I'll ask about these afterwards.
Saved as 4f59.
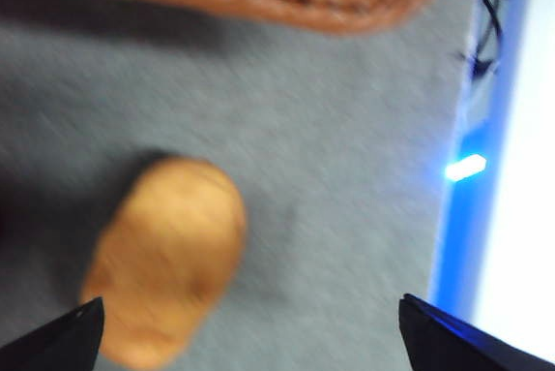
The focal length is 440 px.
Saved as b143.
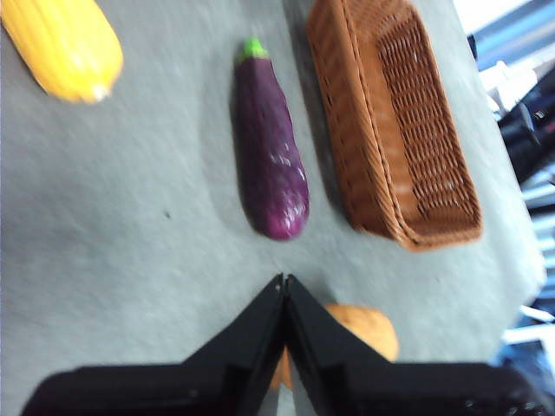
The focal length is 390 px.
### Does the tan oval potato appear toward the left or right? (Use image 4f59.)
left

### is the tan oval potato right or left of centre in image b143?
right

